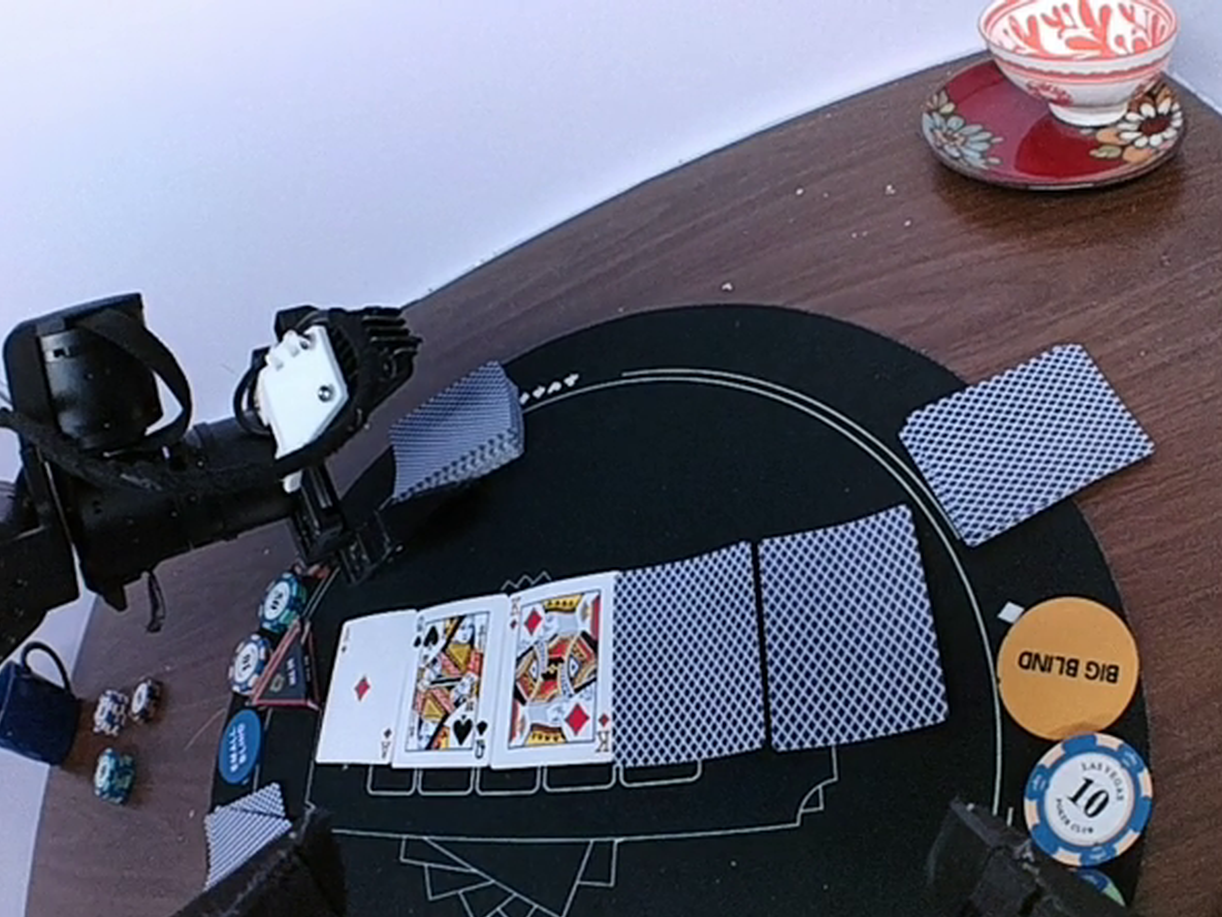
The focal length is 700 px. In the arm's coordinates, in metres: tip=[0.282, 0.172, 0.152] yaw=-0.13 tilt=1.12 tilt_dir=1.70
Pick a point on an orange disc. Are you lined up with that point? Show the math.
Orange disc: at (1070, 651)
Going straight down, the gripper lands at: (854, 892)
Gap right in the image ≈ 0.084 m
Gap up in the image ≈ 0.061 m
Image right, in the arm's axes = (cos(yaw), sin(yaw)) = (cos(-0.13), sin(-0.13)) = (0.992, -0.130)
Image up, in the arm's axes = (-sin(yaw), cos(yaw)) = (0.130, 0.992)
Move = gap right * image right + gap up * image up = 0.084 * (0.992, -0.130) + 0.061 * (0.130, 0.992) = (0.091, 0.050) m
Goal = tip + move = (0.282, 0.172) + (0.091, 0.050) = (0.373, 0.222) m
Length of the move = sqrt(0.091^2 + 0.050^2) = 0.104 m
Lined up (within 0.02 m)? 0.104 >= 0.02, so no
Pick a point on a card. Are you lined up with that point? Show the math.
Card: at (556, 661)
Going straight down, the gripper lands at: (854, 892)
Gap right in the image ≈ -0.115 m
Gap up in the image ≈ 0.106 m
Image right, in the arm's axes = (cos(yaw), sin(yaw)) = (cos(-0.13), sin(-0.13)) = (0.992, -0.130)
Image up, in the arm's axes = (-sin(yaw), cos(yaw)) = (0.130, 0.992)
Move = gap right * image right + gap up * image up = -0.115 * (0.992, -0.130) + 0.106 * (0.130, 0.992) = (-0.100, 0.120) m
Goal = tip + move = (0.282, 0.172) + (-0.100, 0.120) = (0.182, 0.292) m
Length of the move = sqrt((-0.100)^2 + 0.120^2) = 0.156 m
Lined up (within 0.02 m)? 0.156 >= 0.02, so no
